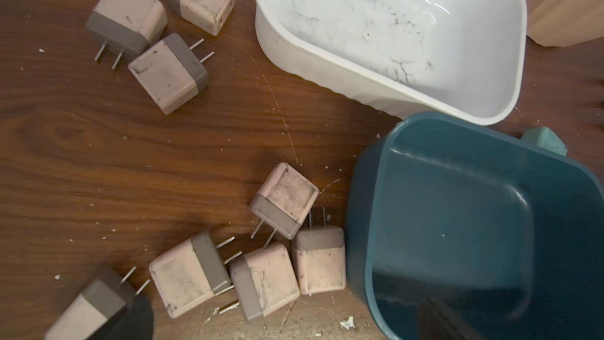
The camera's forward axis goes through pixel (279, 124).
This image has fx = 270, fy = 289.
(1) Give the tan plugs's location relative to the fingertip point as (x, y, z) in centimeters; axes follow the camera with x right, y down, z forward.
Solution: [-6.5, 3.7, 9.3]
